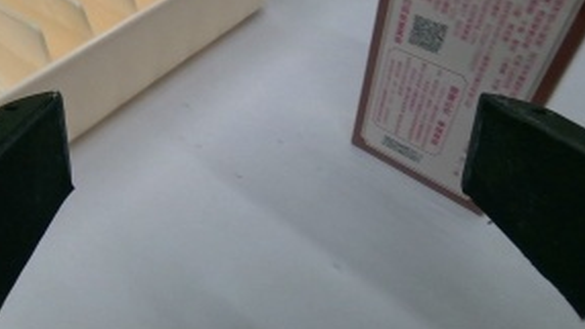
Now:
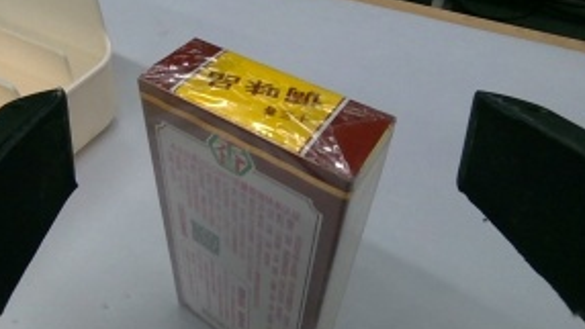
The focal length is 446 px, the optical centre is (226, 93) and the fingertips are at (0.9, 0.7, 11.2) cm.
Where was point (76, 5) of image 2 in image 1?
out of view
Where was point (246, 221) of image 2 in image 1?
out of view
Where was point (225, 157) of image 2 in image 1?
out of view
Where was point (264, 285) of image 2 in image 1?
[492, 70]
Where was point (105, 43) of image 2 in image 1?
out of view
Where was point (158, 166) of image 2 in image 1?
out of view
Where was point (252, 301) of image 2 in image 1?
[465, 99]
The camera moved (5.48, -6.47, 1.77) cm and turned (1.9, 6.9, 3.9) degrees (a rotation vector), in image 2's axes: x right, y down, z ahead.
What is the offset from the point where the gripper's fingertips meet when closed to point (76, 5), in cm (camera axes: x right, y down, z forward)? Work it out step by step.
Match in image 1: out of view, so can't triangulate
Estimated depth: about 25.6 cm
Right of the camera = (x - centre x) * depth / focal length = (76 - 226) * 25.6 / 446 = -8.6 cm
Down from the camera = (y - centre y) * depth / focal length = (5 - 93) * 25.6 / 446 = -5.1 cm
From the fingertips = (right, down, depth) - fingertips = (-8.6, -5.1, 25.6) - (0.9, 0.7, 11.2) = (-9.5, -5.8, 14.4) cm
If I closed now, would that point be between the fingertips? no
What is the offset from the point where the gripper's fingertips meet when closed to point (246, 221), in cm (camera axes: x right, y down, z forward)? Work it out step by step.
Match in image 1: out of view, so can't triangulate
Estimated depth: about 11.9 cm
Right of the camera = (x - centre x) * depth / focal length = (246 - 226) * 11.9 / 446 = 0.5 cm
Down from the camera = (y - centre y) * depth / focal length = (221 - 93) * 11.9 / 446 = 3.4 cm
From the fingertips = (right, down, depth) - fingertips = (0.5, 3.4, 11.9) - (0.9, 0.7, 11.2) = (-0.4, 2.7, 0.7) cm
If I closed now, would that point be between the fingertips? no
